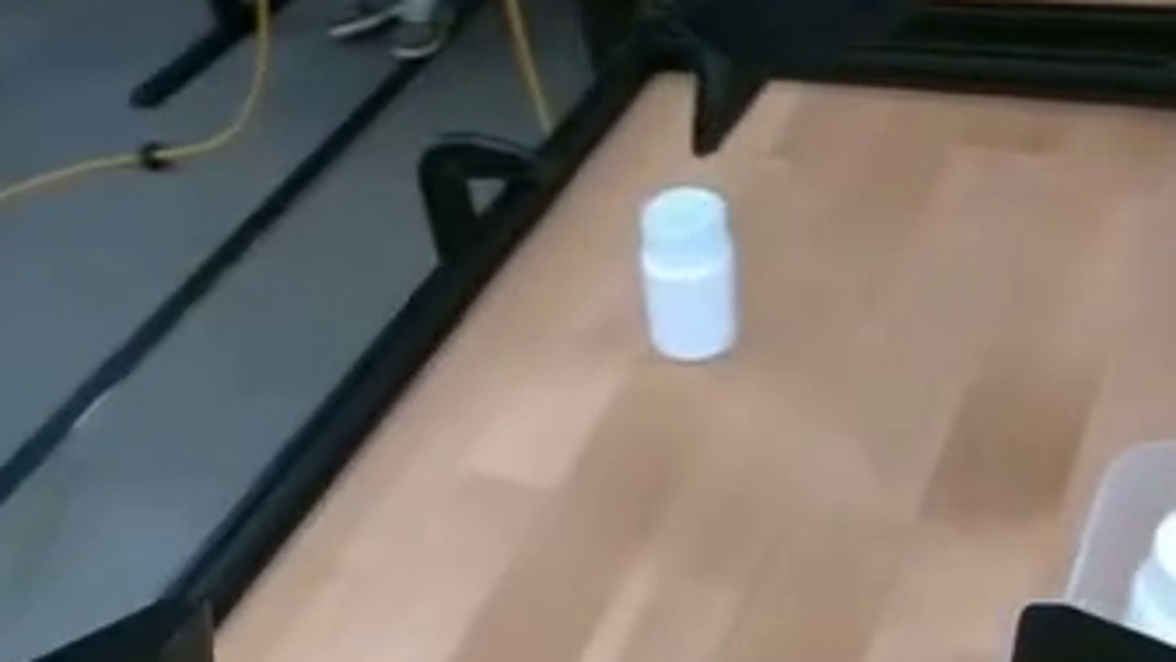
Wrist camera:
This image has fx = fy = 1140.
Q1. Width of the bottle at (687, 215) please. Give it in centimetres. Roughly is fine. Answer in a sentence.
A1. The span of the bottle at (687, 215) from edge to edge is 4 cm.

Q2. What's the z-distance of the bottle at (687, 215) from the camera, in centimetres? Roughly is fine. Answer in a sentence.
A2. The camera is separated from the bottle at (687, 215) by 49 cm.

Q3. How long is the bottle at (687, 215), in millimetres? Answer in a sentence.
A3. The actual length of the bottle at (687, 215) is close to 77 mm.

